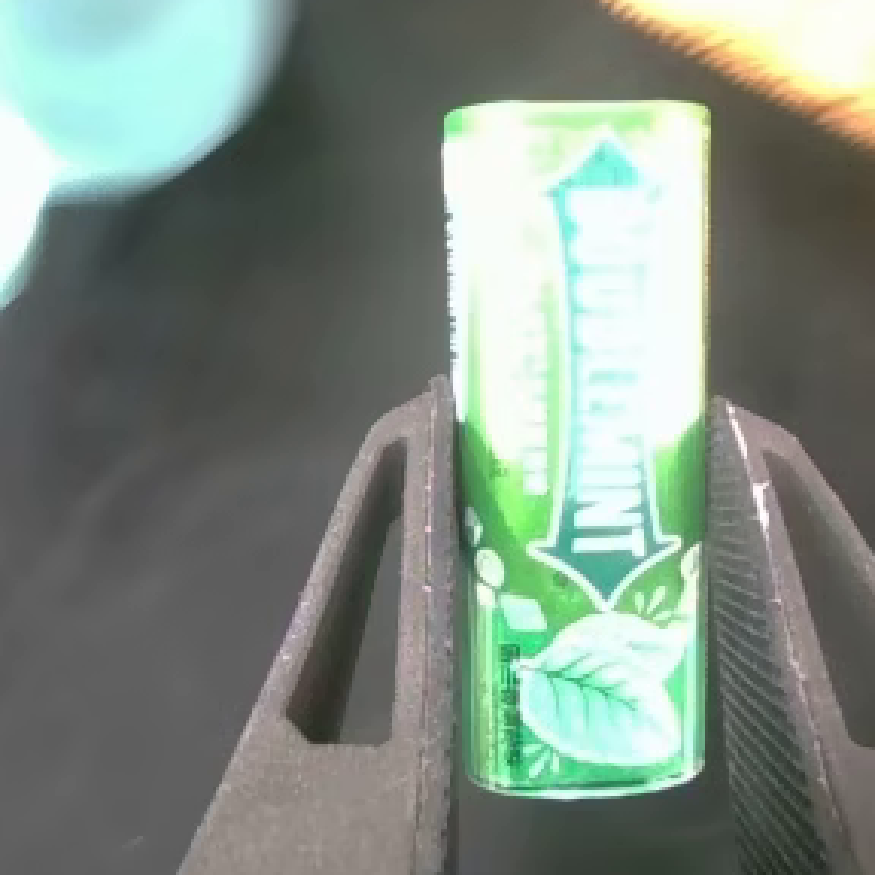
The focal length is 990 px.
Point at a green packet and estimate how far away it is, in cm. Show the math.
Pixel: (575, 177)
Endpoints: (575, 104), (575, 794)
Span in the image = 794 - 104 = 690 px
True span ≈ 7.5 cm
Depth = focal length · true span / span in the image = 990 · 7.5 / 690 = 10.8 cm
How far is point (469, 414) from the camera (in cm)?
11.1
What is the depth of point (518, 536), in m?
0.109
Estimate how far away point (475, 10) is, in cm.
20.4
